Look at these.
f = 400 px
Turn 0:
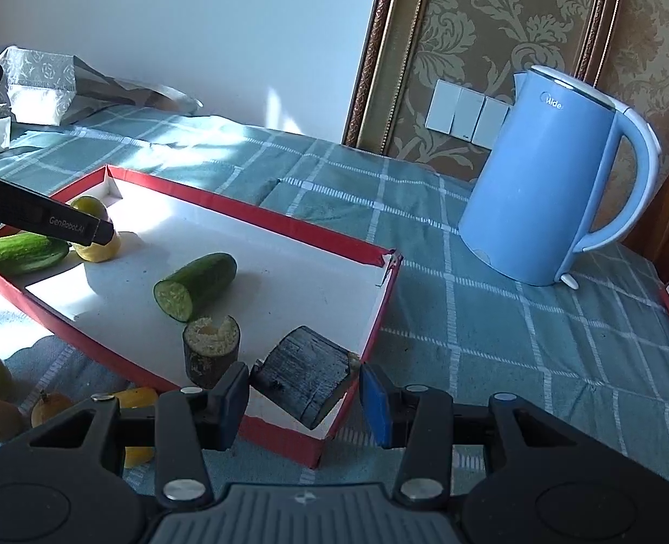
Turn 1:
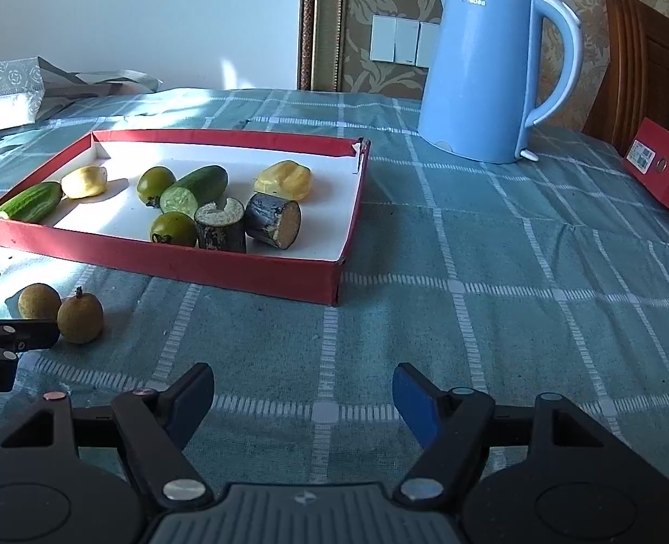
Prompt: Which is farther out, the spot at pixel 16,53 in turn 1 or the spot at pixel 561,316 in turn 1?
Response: spot at pixel 16,53 in turn 1

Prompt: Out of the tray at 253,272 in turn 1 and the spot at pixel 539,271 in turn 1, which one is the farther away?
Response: spot at pixel 539,271 in turn 1

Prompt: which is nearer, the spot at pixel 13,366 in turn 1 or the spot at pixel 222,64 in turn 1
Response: spot at pixel 13,366 in turn 1

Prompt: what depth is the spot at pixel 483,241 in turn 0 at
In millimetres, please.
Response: 445

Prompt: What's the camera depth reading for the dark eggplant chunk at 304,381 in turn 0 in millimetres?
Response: 135

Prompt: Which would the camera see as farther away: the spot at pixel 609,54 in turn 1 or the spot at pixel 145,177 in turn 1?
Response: spot at pixel 609,54 in turn 1

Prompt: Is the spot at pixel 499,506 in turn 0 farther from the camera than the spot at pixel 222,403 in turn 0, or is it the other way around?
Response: spot at pixel 222,403 in turn 0

